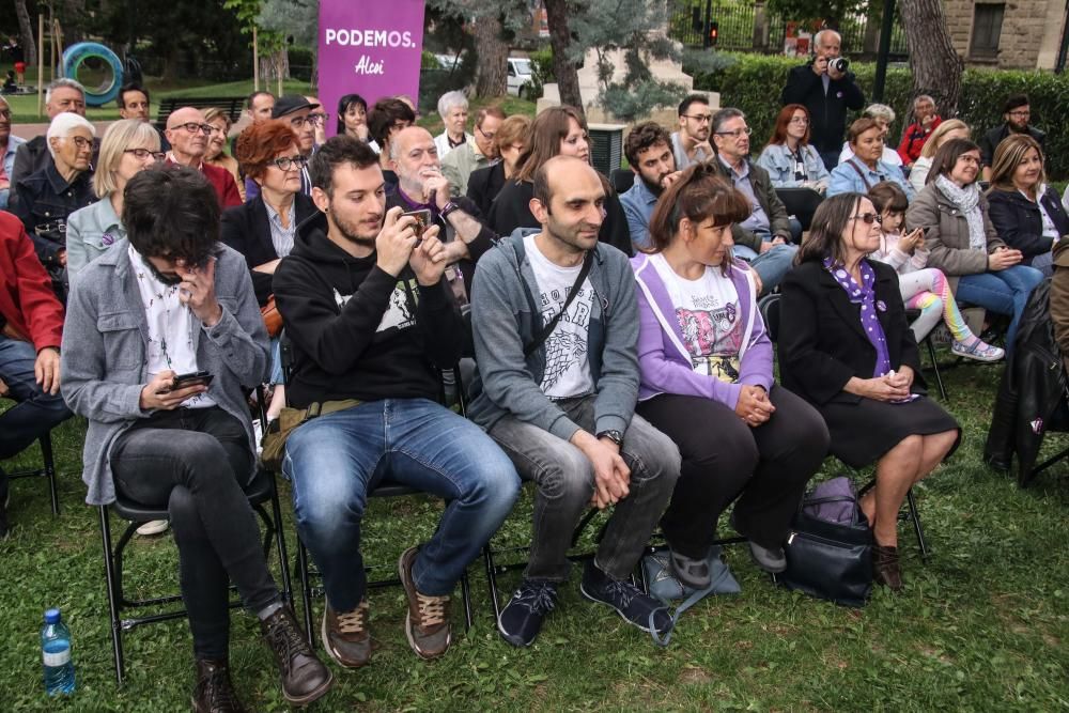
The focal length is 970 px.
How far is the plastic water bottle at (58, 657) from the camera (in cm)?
306.2
